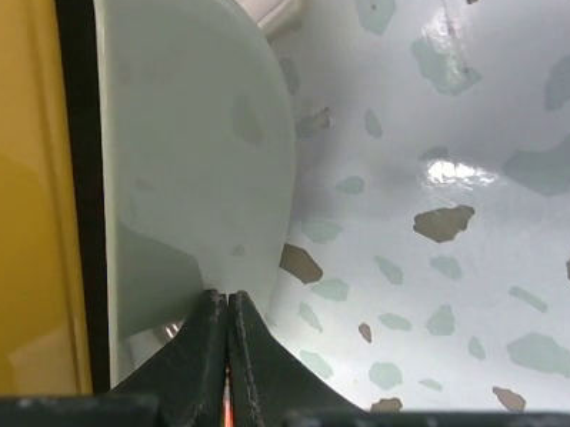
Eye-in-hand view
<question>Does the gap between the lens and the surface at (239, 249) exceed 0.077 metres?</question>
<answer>Yes</answer>
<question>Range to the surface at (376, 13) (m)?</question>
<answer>0.153 metres</answer>
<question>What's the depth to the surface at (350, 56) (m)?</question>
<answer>0.163 metres</answer>
